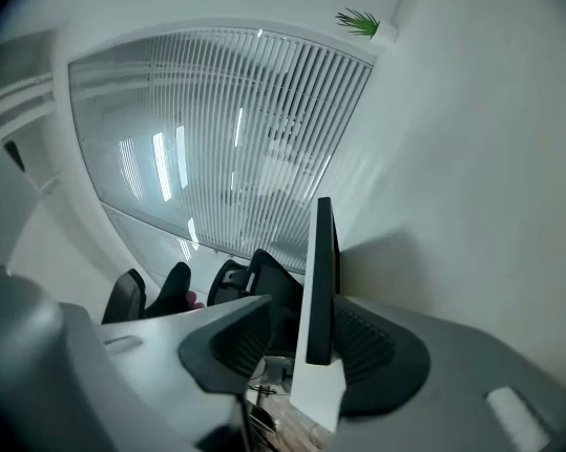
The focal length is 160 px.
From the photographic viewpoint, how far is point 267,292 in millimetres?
699

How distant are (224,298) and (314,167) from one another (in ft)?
2.101

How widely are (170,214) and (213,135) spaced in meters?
0.616

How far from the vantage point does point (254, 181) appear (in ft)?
2.115

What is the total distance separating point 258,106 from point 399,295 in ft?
1.928

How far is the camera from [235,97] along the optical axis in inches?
16.80

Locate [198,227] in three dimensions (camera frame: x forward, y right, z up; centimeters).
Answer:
(91.1, -50.6, -1.0)

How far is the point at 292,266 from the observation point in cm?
103.7

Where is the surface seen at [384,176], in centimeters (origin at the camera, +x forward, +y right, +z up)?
(17.0, 12.8, 6.2)

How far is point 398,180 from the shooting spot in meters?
0.141

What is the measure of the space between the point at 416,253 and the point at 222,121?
25.51 inches

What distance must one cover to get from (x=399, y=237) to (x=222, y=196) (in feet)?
2.417

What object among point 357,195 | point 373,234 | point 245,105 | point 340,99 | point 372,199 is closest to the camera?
point 373,234

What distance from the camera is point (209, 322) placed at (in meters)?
0.068

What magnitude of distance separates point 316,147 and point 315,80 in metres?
0.215

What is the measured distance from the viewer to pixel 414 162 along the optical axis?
11.9 cm

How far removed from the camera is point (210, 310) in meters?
0.083

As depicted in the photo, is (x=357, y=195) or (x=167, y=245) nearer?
(x=357, y=195)

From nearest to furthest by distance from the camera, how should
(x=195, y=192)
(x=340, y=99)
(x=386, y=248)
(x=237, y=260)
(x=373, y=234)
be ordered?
(x=386, y=248), (x=373, y=234), (x=340, y=99), (x=195, y=192), (x=237, y=260)

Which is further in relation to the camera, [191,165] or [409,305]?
[191,165]

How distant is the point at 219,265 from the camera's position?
1.186 m

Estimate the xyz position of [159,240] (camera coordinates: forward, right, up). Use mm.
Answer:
(1132, -1004, -128)

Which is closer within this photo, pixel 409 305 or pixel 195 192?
pixel 409 305
